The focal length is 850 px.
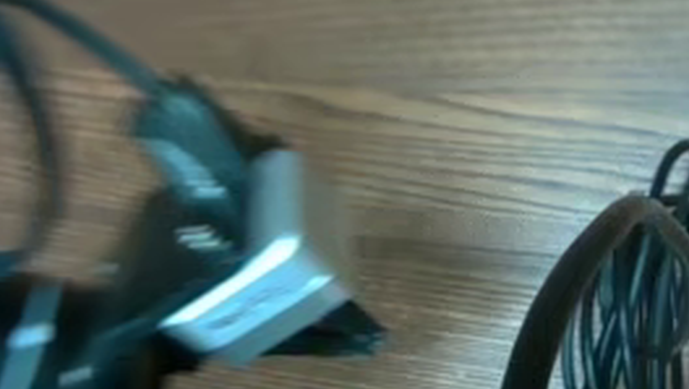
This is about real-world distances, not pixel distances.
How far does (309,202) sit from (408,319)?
0.201 meters

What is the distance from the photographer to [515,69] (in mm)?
408

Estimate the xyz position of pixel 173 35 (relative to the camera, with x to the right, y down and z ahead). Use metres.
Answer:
(-0.087, -0.085, 0.481)

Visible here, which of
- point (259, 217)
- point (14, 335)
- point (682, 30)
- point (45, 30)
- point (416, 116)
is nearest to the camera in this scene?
point (259, 217)

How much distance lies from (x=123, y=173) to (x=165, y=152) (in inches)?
9.76

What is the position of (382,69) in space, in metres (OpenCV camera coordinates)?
(0.021, -0.063, 0.434)

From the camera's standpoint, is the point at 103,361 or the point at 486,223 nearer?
the point at 103,361

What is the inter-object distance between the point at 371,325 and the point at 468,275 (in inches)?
3.19

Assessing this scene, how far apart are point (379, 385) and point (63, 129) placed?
224 mm

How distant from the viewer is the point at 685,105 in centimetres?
37.5

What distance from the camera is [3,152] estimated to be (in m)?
0.506

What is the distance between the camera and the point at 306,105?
446mm

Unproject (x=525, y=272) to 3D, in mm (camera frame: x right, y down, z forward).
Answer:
(86, 37, 391)

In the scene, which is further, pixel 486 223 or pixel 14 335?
pixel 486 223

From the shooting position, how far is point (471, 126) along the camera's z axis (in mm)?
412

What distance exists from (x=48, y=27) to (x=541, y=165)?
0.287 m

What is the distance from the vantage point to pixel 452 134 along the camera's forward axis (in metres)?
0.415

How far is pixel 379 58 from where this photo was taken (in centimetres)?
43.5

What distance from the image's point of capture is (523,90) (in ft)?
1.329

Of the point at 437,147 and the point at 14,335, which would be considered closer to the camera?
the point at 14,335

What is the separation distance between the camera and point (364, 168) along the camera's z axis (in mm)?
429

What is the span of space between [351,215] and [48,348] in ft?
0.672

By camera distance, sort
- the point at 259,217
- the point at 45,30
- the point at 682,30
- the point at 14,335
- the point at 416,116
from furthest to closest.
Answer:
the point at 45,30, the point at 416,116, the point at 682,30, the point at 14,335, the point at 259,217
